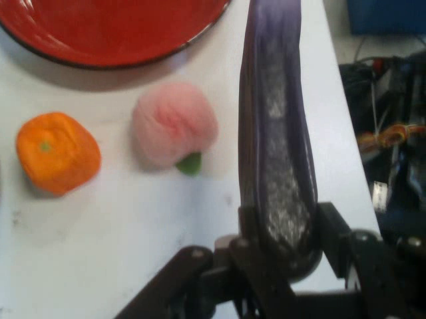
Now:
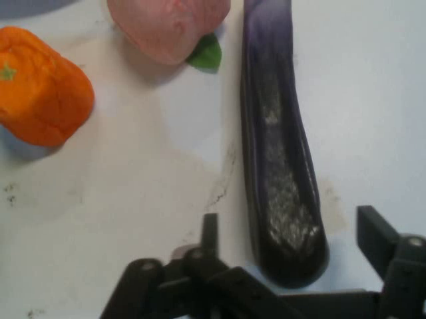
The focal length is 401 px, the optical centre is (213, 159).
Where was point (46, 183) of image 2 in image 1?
[44, 219]
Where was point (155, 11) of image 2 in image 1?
[159, 139]
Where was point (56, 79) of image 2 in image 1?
[77, 159]
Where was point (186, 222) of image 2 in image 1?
[132, 283]
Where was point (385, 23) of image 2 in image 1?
[323, 185]
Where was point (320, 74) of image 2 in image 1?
hidden
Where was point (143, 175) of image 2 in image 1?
[114, 237]
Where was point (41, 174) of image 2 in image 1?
[43, 211]
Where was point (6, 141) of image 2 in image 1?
[26, 177]
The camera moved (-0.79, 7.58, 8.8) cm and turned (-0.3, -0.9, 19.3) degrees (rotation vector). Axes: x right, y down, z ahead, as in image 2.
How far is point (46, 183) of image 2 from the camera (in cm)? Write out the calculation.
Match in image 1: (44, 219)
Lens distortion: small
Corrected for the turn = (44, 219) rotated by (0.3, 0.9, -19.3) degrees = (80, 268)
Shift in y = 268 − 183 = 85 px
Pixels from centre = 268 − 159 = 109 px
Depth = (focal length × move down − pixels from centre × move ahead) / shift = (401 × 7.58 − 109 × 8.8) / 85 = (3039.58 − 959.2) / 85 = 2080.38 / 85 = 24.5 cm
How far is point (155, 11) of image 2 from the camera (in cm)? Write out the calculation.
Match in image 1: (159, 139)
Lens distortion: small
Corrected for the turn = (159, 139) rotated by (0.3, 0.9, -19.3) degrees = (161, 155)
Shift in y = 155 − 11 = 144 px
Pixels from centre = 155 − 159 = -4 px
Depth = (focal length × move down − pixels from centre × move ahead) / shift = (401 × 7.58 − (-4) × 8.8) / 144 = (3039.58 − (-35.2)) / 144 = 3074.78 / 144 = 21.4 cm
